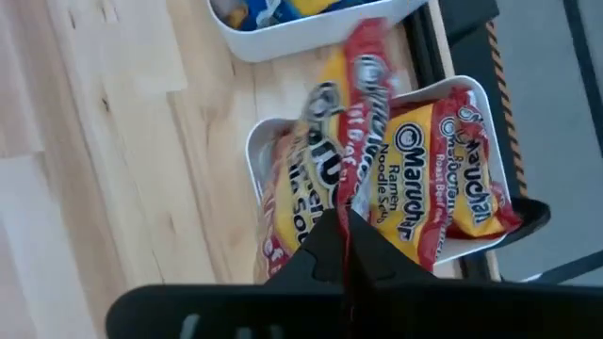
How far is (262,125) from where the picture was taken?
216mm

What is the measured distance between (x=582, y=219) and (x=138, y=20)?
1916 mm

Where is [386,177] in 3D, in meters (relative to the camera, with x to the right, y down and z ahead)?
(0.061, 0.005, 0.233)

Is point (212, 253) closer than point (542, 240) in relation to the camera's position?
Yes

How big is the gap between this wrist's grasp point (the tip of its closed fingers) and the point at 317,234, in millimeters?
28

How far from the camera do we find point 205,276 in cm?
28.9

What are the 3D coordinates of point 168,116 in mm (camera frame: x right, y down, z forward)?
(-131, -52, 285)

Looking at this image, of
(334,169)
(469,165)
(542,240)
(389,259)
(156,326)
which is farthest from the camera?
(542,240)

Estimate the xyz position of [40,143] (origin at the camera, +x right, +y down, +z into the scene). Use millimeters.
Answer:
(-236, -24, 265)

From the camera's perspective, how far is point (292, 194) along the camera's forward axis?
0.12 m

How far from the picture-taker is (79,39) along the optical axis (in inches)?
10.71

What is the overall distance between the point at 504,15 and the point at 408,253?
64.53 inches

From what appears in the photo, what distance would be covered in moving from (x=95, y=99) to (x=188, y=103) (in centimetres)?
8.1

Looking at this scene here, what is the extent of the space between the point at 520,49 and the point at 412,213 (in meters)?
1.60

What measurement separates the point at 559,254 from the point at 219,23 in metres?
1.80

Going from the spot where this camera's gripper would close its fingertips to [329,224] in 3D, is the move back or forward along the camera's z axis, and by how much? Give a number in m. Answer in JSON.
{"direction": "back", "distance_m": 0.020}

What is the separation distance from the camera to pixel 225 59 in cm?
29.5

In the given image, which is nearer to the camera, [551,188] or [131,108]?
[131,108]

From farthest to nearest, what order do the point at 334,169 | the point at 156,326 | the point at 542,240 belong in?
the point at 542,240 > the point at 334,169 > the point at 156,326

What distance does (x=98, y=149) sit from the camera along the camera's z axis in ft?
0.90

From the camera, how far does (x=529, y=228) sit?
11.14 inches

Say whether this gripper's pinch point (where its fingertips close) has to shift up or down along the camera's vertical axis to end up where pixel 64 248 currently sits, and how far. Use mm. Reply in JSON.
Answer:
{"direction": "down", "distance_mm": 50}

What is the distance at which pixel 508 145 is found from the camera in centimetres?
134.4

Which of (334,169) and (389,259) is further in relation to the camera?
(334,169)

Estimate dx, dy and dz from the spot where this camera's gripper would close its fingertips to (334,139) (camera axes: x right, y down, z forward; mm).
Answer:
(0, -30, 4)

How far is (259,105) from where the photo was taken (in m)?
0.30

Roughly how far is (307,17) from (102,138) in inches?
8.33
